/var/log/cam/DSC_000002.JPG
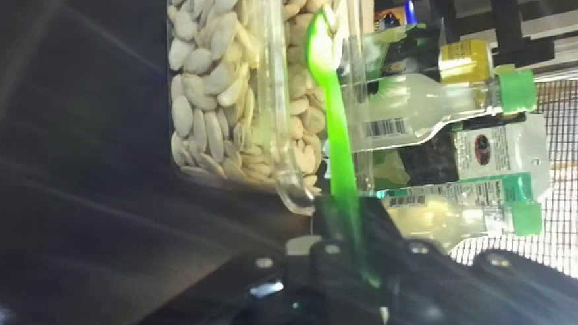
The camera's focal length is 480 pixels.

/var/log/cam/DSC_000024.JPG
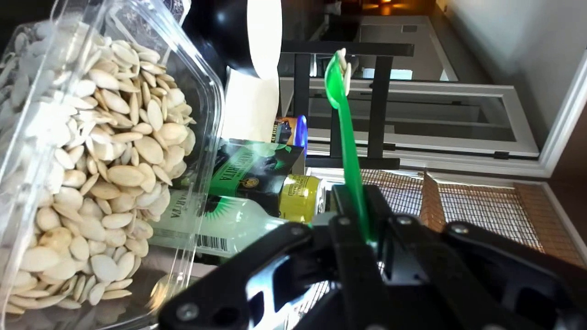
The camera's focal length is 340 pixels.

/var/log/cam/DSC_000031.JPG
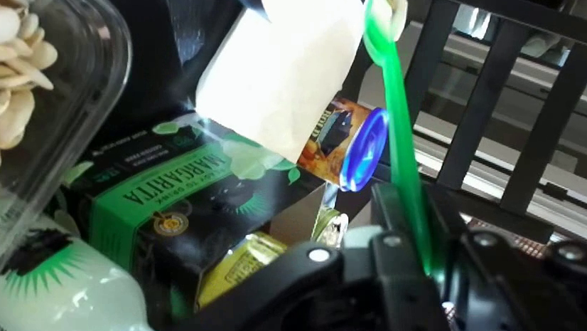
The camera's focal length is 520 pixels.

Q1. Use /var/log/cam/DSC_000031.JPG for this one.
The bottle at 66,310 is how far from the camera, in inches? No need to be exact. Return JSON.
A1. {"result_in": 8}

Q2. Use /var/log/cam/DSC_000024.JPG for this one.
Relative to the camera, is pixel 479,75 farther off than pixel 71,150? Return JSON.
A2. {"result": true}

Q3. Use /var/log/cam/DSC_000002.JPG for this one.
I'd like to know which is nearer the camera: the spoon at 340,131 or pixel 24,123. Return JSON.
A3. {"result": "pixel 24,123"}

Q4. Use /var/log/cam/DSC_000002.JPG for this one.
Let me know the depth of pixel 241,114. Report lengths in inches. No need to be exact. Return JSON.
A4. {"result_in": 8}

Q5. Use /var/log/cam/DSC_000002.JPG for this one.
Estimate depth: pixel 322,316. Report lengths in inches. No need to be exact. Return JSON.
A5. {"result_in": 4}

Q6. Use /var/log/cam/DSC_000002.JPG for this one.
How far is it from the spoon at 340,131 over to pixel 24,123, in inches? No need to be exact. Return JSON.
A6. {"result_in": 4}

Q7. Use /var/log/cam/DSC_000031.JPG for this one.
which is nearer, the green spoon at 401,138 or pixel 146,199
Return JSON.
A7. {"result": "green spoon at 401,138"}

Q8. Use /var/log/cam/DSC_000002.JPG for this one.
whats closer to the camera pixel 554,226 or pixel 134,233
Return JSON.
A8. {"result": "pixel 134,233"}

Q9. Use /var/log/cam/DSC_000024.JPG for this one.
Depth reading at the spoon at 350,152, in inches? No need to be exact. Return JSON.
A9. {"result_in": 7}

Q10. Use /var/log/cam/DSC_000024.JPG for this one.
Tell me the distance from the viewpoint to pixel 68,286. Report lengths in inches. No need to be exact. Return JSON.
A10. {"result_in": 7}

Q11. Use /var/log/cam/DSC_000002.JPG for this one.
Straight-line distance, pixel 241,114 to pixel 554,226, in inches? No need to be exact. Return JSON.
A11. {"result_in": 72}

